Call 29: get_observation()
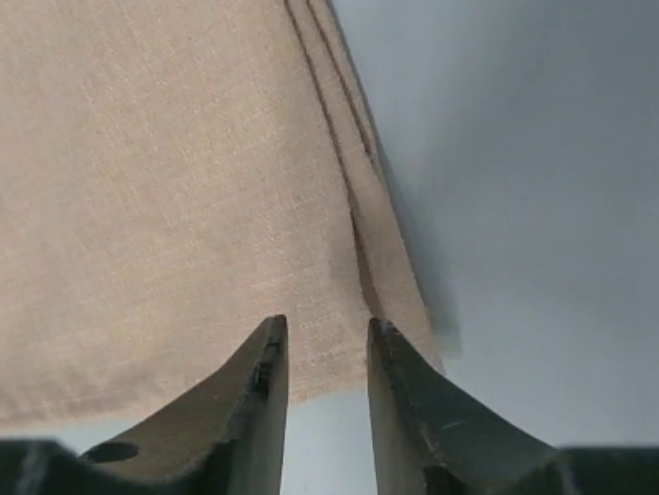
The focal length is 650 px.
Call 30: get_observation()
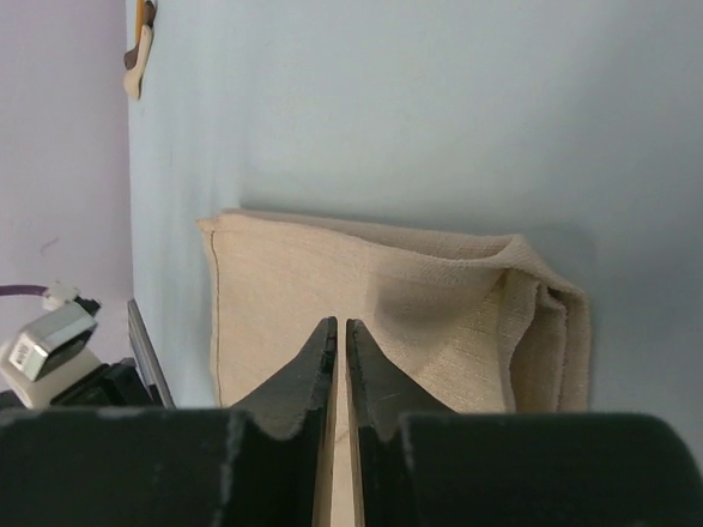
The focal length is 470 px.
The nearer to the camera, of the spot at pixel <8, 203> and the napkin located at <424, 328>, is the napkin located at <424, 328>.
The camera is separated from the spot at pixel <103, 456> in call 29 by 74 mm.
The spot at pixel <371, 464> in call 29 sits 205 mm from the camera.
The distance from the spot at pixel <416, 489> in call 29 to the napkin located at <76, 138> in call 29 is 184 mm.
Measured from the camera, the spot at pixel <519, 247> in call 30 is 125 mm away.
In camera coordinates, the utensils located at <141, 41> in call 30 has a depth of 498 mm.
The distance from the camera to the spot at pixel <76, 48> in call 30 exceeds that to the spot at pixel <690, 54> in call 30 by 524 mm.
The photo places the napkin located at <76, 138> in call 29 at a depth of 212 mm.
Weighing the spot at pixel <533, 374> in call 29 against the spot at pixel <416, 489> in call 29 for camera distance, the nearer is the spot at pixel <416, 489> in call 29.
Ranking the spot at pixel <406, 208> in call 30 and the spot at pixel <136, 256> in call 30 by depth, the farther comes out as the spot at pixel <136, 256> in call 30.
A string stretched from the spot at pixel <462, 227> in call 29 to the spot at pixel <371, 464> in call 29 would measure 89 mm.
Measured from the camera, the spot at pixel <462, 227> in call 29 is 160 mm away.
